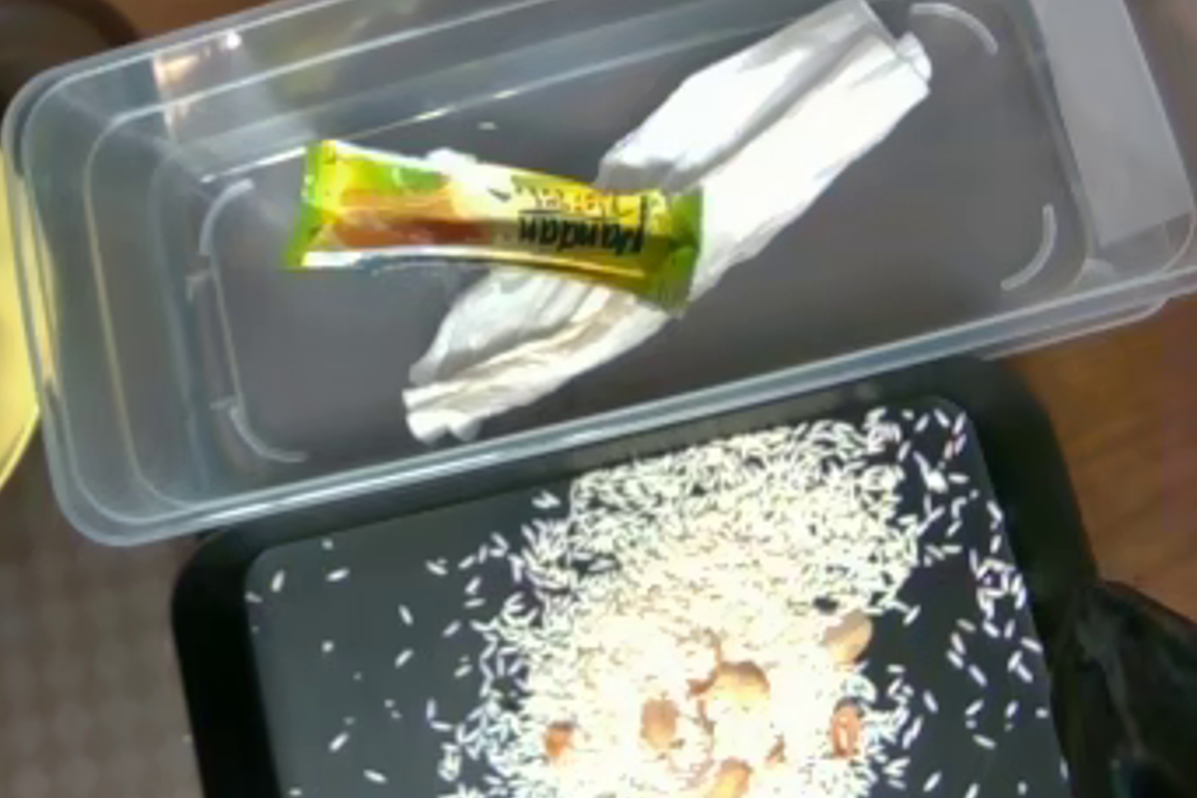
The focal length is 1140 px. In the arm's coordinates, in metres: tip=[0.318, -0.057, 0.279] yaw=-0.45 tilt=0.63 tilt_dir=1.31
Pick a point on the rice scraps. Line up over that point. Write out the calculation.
Rice scraps: pixel (733, 652)
Where the gripper would land: (604, 534)
Offset right in the image ≈ 0.040 m
Offset up in the image ≈ -0.036 m
Image right, in the arm's axes = (cos(yaw), sin(yaw)) = (cos(-0.45), sin(-0.45)) = (0.900, -0.435)
Image up, in the arm's axes = (-sin(yaw), cos(yaw)) = (0.435, 0.900)
Move = offset right × image right + offset up × image up = 0.040 × (0.900, -0.435) + (-0.036) × (0.435, 0.900) = (0.020, -0.050) m
Goal = tip + move = (0.318, -0.057) + (0.020, -0.050) = (0.338, -0.107) m
Length of the move = √(0.020² + (-0.050)²) = 0.054 m
Lined up already (within 0.02 m)? 0.054 ≥ 0.02, so no
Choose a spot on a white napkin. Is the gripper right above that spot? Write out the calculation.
White napkin: pixel (775, 127)
Where the gripper would land: (604, 534)
Offset right in the image ≈ 0.057 m
Offset up in the image ≈ 0.126 m
Image right, in the arm's axes = (cos(yaw), sin(yaw)) = (cos(-0.45), sin(-0.45)) = (0.900, -0.435)
Image up, in the arm's axes = (-sin(yaw), cos(yaw)) = (0.435, 0.900)
Move = offset right × image right + offset up × image up = 0.057 × (0.900, -0.435) + 0.126 × (0.435, 0.900) = (0.106, 0.089) m
Goal = tip + move = (0.318, -0.057) + (0.106, 0.089) = (0.424, 0.032) m
Length of the move = √(0.106² + 0.089²) = 0.138 m
Lined up (within 0.02 m)? 0.138 ≥ 0.02, so no
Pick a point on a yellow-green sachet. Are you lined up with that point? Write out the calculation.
Yellow-green sachet: pixel (491, 211)
Where the gripper would land: (604, 534)
Offset right in the image ≈ -0.034 m
Offset up in the image ≈ 0.102 m
Image right, in the arm's axes = (cos(yaw), sin(yaw)) = (cos(-0.45), sin(-0.45)) = (0.900, -0.435)
Image up, in the arm's axes = (-sin(yaw), cos(yaw)) = (0.435, 0.900)
Move = offset right × image right + offset up × image up = -0.034 × (0.900, -0.435) + 0.102 × (0.435, 0.900) = (0.014, 0.107) m
Goal = tip + move = (0.318, -0.057) + (0.014, 0.107) = (0.332, 0.050) m
Length of the move = √(0.014² + 0.107²) = 0.108 m
Lined up (within 0.02 m)? 0.108 ≥ 0.02, so no
